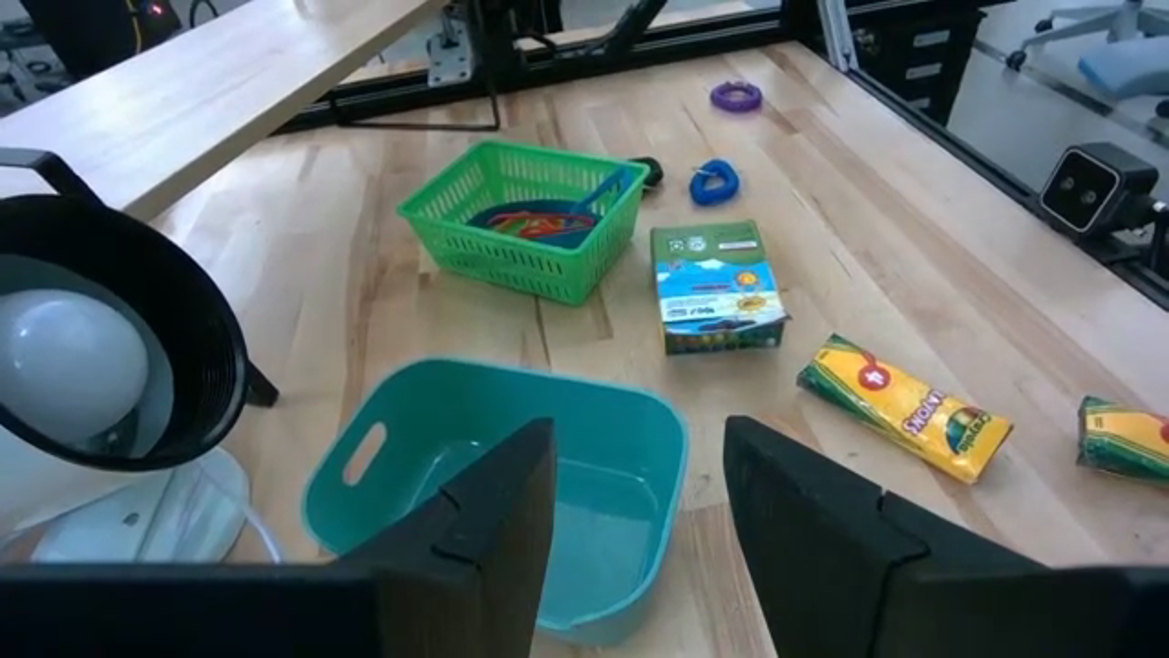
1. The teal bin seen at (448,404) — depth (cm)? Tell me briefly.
Maybe 30.8 centimetres.
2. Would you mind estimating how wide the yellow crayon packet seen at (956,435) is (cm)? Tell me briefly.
Around 3.4 centimetres across.
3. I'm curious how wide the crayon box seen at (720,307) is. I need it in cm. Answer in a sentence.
It's about 7.1 centimetres across.
